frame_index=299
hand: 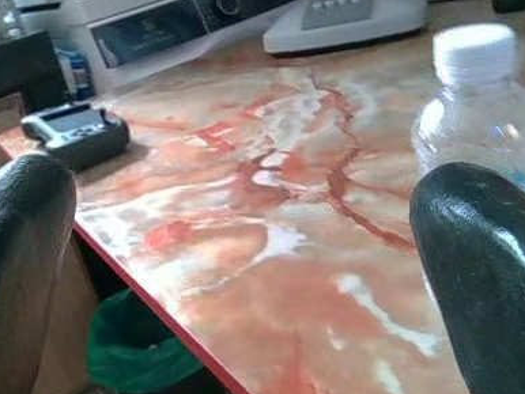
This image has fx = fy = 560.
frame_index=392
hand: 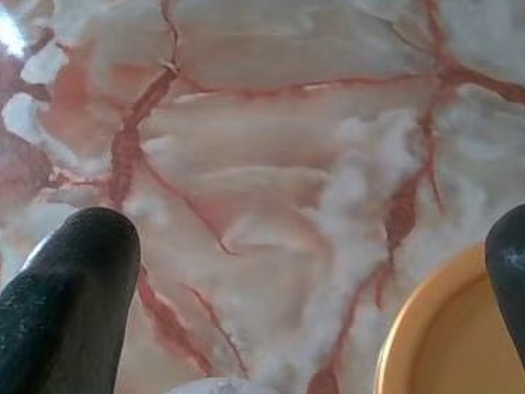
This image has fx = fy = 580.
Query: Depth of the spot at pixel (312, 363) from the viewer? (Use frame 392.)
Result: 243 millimetres, roughly.
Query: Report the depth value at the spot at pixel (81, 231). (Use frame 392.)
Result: Maybe 91 millimetres.
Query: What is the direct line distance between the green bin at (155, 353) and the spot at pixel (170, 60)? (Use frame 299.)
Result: Approximately 543 millimetres.
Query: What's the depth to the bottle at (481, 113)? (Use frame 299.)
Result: The camera is 232 millimetres from the bottle at (481, 113).
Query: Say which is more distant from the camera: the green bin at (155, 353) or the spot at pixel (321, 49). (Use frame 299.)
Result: The green bin at (155, 353) is more distant.
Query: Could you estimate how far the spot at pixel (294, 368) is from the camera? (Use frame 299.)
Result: Around 274 millimetres.
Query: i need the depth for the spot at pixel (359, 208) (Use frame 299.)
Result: Around 396 millimetres.
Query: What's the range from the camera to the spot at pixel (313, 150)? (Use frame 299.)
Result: 500 millimetres from the camera.
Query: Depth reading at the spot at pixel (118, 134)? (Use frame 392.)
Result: That's 303 millimetres.
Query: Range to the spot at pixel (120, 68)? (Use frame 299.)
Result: The spot at pixel (120, 68) sits about 1003 millimetres away.
